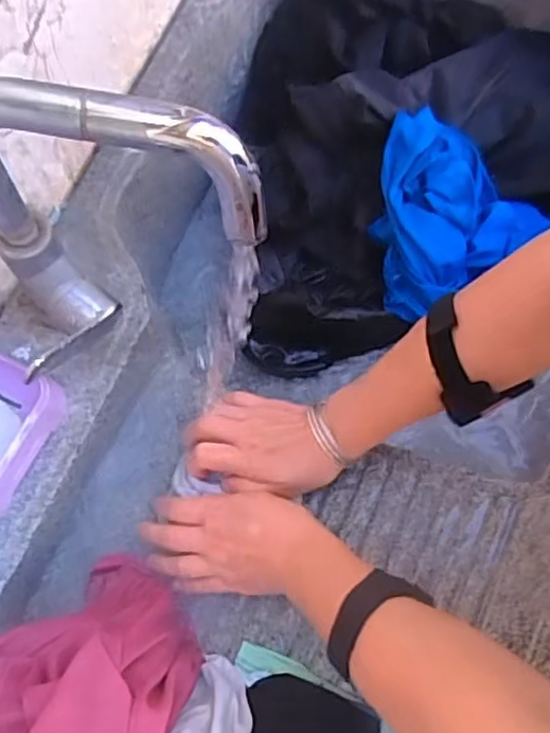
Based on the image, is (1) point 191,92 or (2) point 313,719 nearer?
(2) point 313,719

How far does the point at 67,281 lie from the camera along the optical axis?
0.51 metres

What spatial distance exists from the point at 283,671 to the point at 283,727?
0.07m

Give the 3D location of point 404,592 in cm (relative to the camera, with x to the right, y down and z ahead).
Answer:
(7.7, 13.7, 39.1)

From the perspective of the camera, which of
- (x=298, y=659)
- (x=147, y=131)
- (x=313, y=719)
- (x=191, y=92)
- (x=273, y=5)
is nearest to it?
(x=147, y=131)

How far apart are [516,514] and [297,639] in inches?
7.80

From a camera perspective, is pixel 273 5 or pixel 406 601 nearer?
pixel 406 601

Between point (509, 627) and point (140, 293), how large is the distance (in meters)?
0.40

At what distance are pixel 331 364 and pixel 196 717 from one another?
0.39 m

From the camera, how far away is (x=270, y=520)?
0.49 meters

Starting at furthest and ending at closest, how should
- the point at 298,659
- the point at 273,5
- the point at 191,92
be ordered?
the point at 273,5
the point at 191,92
the point at 298,659

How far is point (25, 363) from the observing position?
565 mm

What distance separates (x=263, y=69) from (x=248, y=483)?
1.593 feet

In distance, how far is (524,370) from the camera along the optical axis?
1.489 feet

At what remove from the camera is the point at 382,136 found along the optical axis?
702 mm

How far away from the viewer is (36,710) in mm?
405

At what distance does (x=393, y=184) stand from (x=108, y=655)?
0.49 m

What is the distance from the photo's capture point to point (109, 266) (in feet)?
1.97

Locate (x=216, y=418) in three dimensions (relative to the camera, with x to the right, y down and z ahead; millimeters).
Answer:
(-46, 48, 564)

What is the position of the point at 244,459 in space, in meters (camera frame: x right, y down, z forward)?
(-0.023, 0.078, 0.540)

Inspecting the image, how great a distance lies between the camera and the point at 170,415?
62.2 centimetres

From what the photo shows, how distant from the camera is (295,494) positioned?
0.54 metres

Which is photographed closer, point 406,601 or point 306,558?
point 406,601
